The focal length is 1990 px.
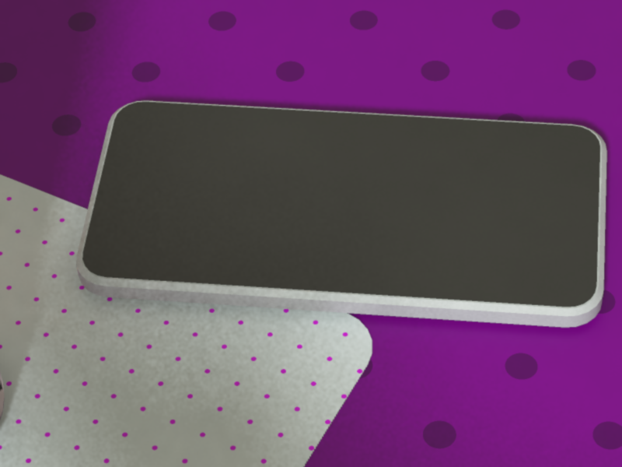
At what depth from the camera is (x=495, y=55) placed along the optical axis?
61.8 centimetres

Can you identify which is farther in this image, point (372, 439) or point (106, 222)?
point (106, 222)

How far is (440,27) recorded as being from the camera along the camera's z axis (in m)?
0.63

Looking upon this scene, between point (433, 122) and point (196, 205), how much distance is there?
0.248ft

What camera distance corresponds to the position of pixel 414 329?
552mm

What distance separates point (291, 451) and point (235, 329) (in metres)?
0.04

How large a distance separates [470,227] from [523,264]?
0.02 meters

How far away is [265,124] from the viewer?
0.59 m

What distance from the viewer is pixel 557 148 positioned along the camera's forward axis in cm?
58.1

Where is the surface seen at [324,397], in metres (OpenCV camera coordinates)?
(0.004, 0.044, 0.537)

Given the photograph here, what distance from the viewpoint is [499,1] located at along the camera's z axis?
0.63m

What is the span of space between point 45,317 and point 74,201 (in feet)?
0.14

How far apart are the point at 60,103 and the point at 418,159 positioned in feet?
0.38

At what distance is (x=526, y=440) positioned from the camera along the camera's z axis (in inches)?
20.74

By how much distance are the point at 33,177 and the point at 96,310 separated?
55 mm

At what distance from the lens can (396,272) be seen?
55.3cm

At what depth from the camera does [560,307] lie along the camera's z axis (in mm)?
544

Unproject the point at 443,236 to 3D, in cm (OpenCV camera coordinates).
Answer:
(3.7, 0.1, 56.1)

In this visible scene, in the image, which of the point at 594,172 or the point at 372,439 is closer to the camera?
the point at 372,439

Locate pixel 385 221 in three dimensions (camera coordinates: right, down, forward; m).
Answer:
(0.021, -0.003, 0.566)
